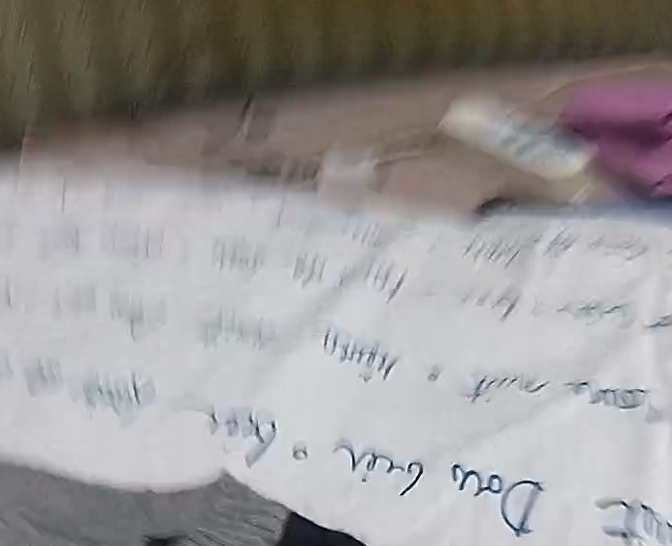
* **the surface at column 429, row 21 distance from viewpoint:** 104.9 centimetres
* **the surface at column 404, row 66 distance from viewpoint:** 106.0 centimetres
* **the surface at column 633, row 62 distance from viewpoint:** 117.9 centimetres
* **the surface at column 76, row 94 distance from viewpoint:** 86.7 centimetres
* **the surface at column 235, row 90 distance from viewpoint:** 96.1 centimetres
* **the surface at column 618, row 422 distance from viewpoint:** 26.3 centimetres
